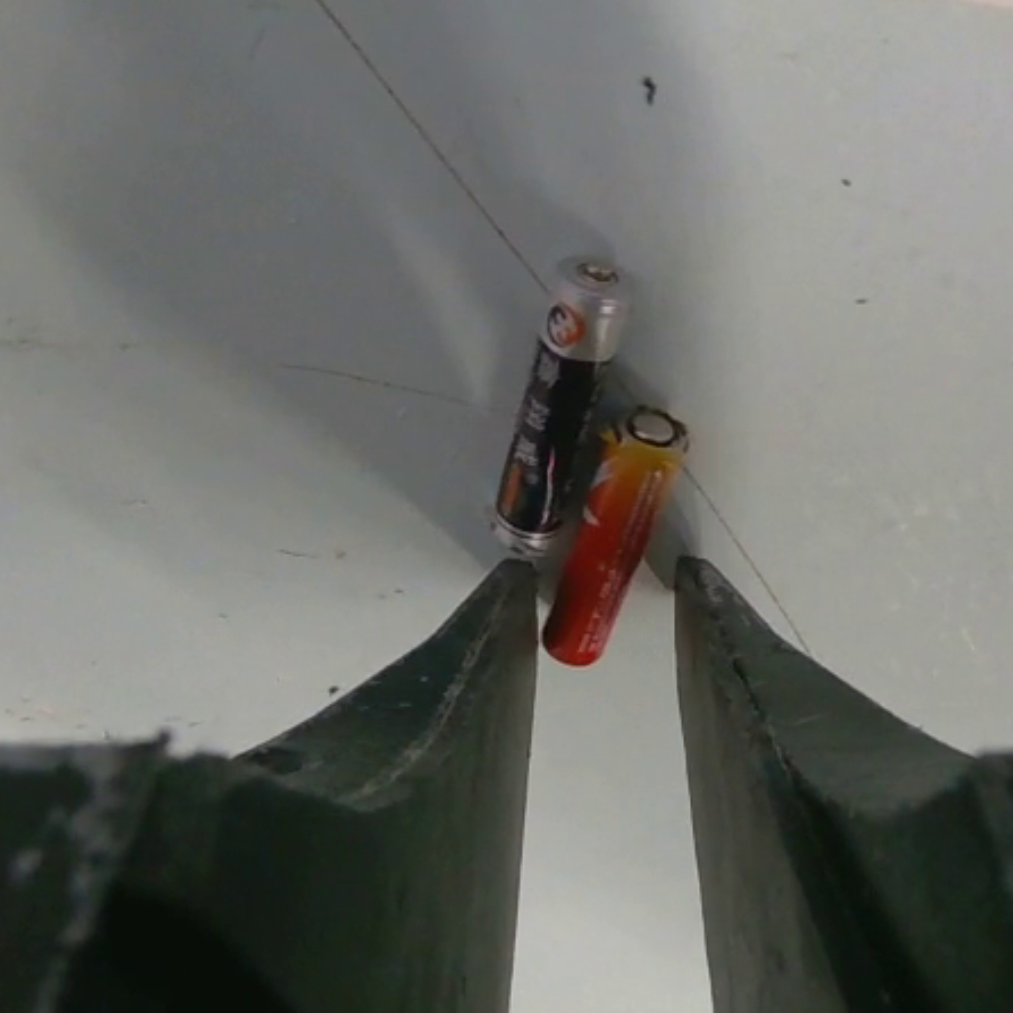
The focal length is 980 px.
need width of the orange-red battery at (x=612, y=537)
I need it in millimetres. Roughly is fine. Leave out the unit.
10
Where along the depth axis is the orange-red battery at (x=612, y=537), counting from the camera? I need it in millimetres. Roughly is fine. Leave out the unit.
135
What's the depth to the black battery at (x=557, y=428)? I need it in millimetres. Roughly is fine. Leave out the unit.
124
